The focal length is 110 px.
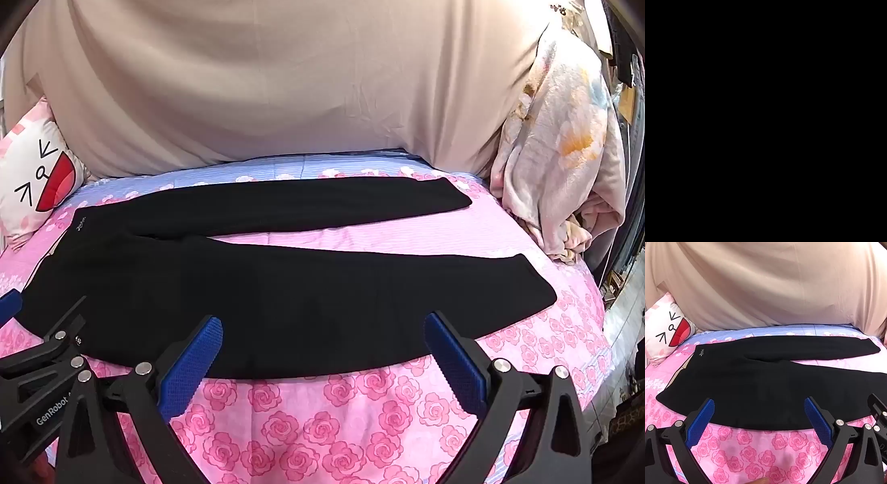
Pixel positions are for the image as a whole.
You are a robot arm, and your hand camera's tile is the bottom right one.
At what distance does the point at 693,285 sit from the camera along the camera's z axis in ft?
1.309

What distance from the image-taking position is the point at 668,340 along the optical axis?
1.511 feet

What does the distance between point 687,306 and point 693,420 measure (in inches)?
27.48

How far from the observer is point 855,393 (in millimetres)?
230

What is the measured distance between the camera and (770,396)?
0.843ft

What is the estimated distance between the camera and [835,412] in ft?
0.667

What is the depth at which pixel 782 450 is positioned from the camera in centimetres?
16.4

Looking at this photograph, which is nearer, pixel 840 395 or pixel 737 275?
pixel 840 395

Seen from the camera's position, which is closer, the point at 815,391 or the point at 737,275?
the point at 815,391

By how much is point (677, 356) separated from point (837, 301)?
831mm

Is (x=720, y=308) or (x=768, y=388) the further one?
(x=720, y=308)

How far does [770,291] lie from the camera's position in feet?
1.324

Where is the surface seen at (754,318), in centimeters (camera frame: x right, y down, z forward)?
(-5.6, -22.7, 54.9)

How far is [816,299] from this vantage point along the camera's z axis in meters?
0.410

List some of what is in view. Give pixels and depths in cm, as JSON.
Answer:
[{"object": "beige sheet", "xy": [768, 288], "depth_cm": 39.4}, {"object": "pink rose bedsheet", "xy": [752, 450], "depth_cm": 16.5}, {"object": "white cat-face pillow", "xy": [664, 331], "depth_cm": 42.7}]

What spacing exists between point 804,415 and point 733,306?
53.4cm

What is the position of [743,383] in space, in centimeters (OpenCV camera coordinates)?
(-5.8, 5.3, 29.4)

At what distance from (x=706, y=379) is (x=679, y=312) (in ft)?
1.741
